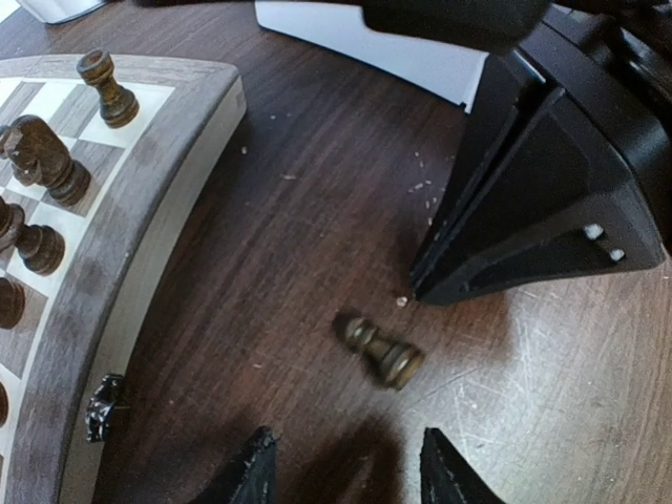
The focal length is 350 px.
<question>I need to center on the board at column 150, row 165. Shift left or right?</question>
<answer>Left for the board at column 150, row 165.</answer>
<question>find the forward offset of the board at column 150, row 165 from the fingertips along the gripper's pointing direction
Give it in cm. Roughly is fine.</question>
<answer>Still 5 cm.</answer>
